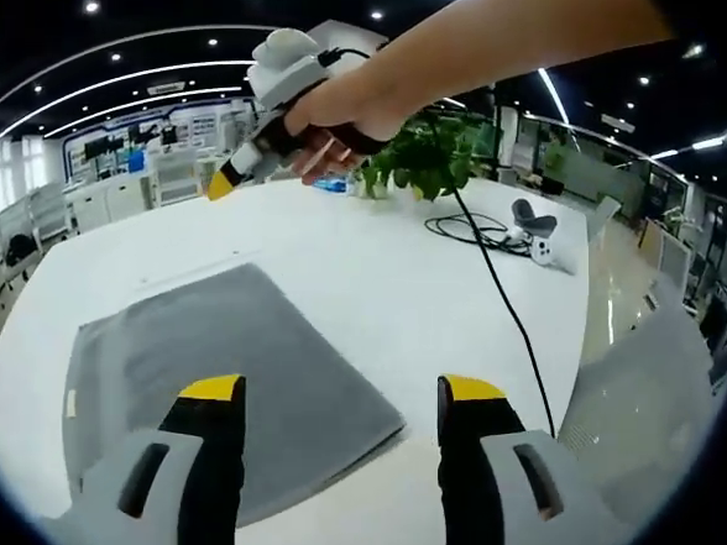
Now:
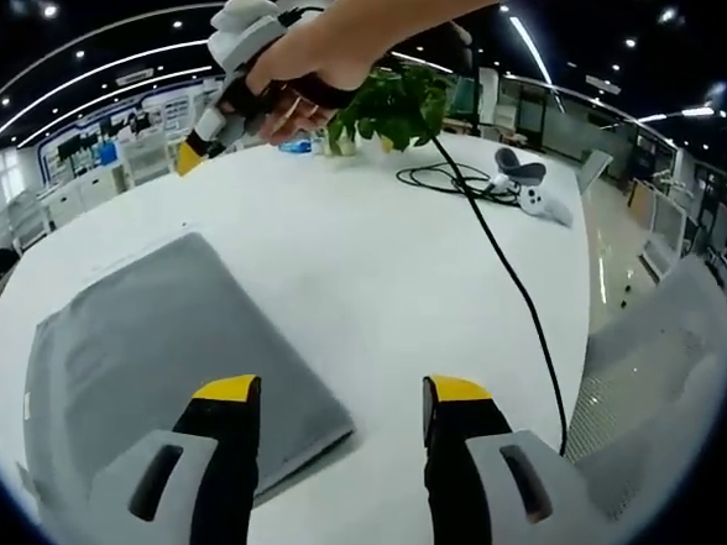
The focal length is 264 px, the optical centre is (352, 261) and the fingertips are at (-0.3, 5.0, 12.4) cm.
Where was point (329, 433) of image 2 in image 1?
[382, 430]
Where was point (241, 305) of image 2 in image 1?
[299, 327]
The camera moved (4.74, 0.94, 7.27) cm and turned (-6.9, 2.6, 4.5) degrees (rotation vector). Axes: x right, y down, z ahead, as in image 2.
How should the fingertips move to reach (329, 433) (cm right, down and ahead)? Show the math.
In image 1: (382, 430)
Lens distortion: too large to triangulate
Depth by eye ≈ 15.2 cm
Right of the camera ≈ -1.5 cm
Down from the camera ≈ 11.8 cm
From the fingertips = (right, down, depth) - fingertips = (-1.5, 11.8, 15.2) - (-0.3, 5.0, 12.4) = (-1.2, 6.8, 2.8) cm
Between the fingers? no
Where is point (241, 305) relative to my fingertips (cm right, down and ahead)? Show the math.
In image 1: (299, 327)
Lens distortion: too large to triangulate
Depth by eye ≈ 25.2 cm
Right of the camera ≈ -11.4 cm
Down from the camera ≈ 4.6 cm
From the fingertips = (right, down, depth) - fingertips = (-11.4, 4.6, 25.2) - (-0.3, 5.0, 12.4) = (-11.1, -0.4, 12.8) cm
Between the fingers? no
